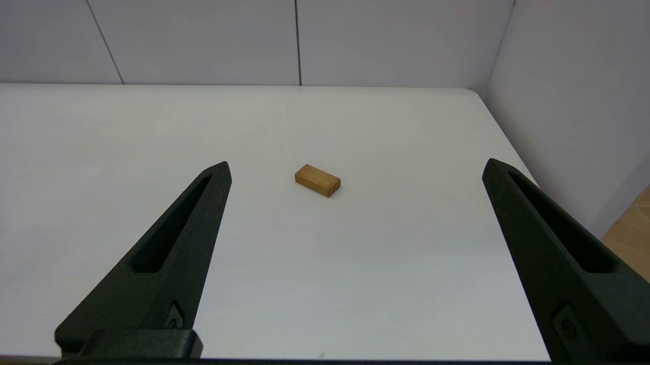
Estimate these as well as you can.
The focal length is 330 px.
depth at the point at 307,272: 34.9 cm
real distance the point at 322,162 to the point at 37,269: 36.4 cm
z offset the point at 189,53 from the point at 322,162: 16.6 cm
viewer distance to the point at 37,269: 35.6 cm
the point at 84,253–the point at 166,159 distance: 18.6 cm
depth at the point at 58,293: 33.3 cm
